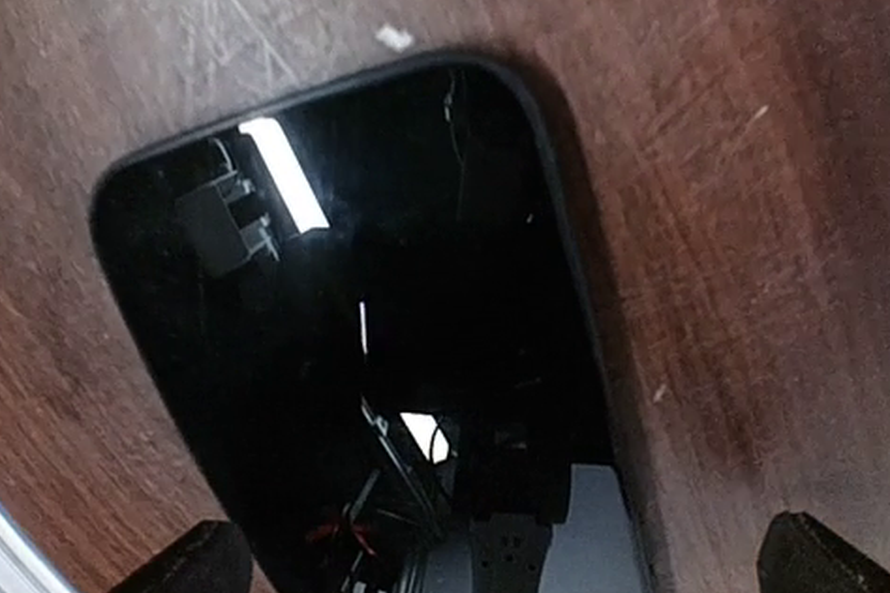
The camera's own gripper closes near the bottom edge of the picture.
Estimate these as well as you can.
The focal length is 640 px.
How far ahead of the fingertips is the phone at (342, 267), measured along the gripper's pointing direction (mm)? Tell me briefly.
18 mm in the pointing direction.
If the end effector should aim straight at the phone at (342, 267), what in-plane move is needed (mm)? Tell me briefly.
23 mm left and 45 mm up, then it's aligned.
